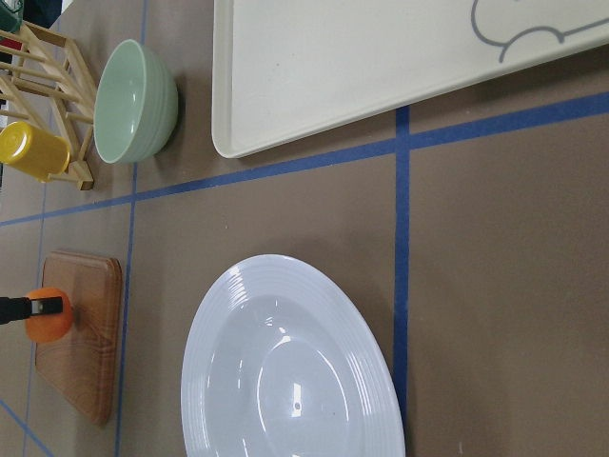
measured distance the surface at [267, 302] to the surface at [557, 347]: 0.187 m
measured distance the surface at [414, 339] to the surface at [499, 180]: 0.104 m
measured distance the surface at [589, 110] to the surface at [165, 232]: 0.415 m
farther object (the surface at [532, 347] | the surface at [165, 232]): the surface at [165, 232]
